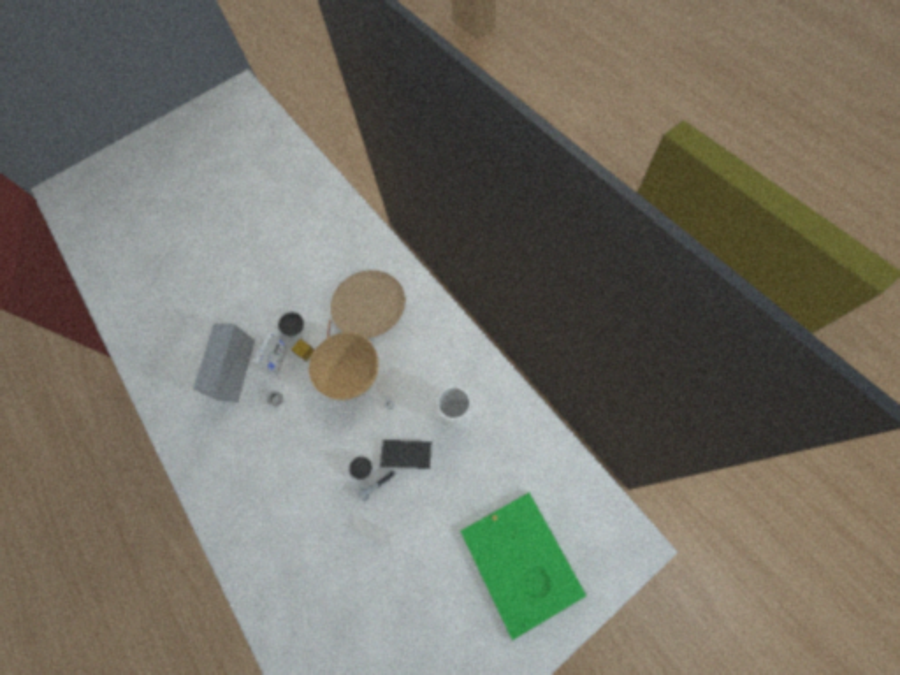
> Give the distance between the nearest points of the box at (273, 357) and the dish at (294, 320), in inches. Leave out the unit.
0.7
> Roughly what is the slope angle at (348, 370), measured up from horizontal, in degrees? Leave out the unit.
1
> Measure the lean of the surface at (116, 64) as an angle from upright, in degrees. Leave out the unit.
0
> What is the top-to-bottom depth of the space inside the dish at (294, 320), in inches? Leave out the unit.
0.6
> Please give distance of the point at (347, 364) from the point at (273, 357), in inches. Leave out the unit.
5.4
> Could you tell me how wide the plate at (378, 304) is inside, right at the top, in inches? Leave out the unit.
6.0
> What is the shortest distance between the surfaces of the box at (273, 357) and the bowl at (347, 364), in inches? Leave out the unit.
3.2
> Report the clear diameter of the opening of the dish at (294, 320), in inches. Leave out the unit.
1.8
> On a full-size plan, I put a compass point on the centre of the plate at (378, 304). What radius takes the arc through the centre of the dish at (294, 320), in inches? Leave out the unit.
6.2
